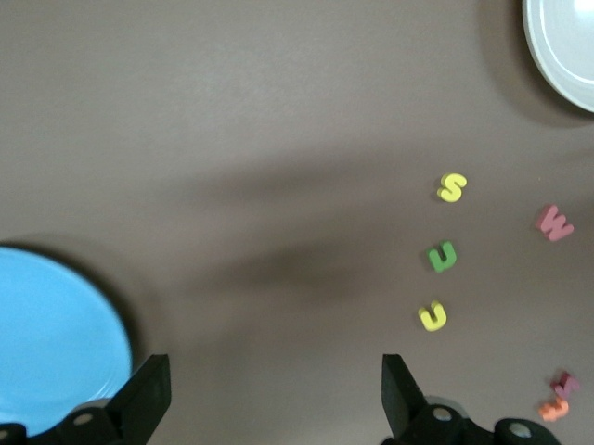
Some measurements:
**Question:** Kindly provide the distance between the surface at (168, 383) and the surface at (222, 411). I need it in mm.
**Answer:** 239

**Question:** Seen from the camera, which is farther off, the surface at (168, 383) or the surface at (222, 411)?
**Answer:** surface at (222, 411)

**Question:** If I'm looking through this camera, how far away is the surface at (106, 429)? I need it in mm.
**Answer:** 98

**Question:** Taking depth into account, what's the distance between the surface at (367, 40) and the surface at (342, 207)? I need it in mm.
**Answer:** 135

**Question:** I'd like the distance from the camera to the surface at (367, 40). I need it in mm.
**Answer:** 282

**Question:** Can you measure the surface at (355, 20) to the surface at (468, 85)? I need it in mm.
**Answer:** 109

